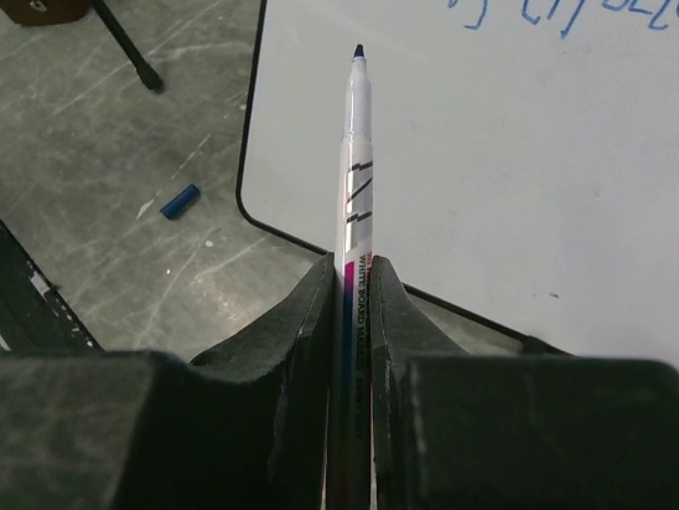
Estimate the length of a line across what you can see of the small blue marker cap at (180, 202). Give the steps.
True size ≈ 3.9 cm
Edges: (165, 216), (198, 189)
Size in the image = √((198 − 165)² + (216 − 189)²) = 43 px
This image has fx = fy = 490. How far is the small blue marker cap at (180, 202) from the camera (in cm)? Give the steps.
Depth = focal length × true size / size in the image = 490 × 3.9 / 43 = 44.4 cm
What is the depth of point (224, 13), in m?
0.542
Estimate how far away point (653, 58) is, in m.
0.263
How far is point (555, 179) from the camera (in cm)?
29.9
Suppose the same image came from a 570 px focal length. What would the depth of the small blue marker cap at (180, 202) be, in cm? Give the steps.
Depth = focal length × true size / size in the image = 570 × 3.9 / 43 = 51.7 cm
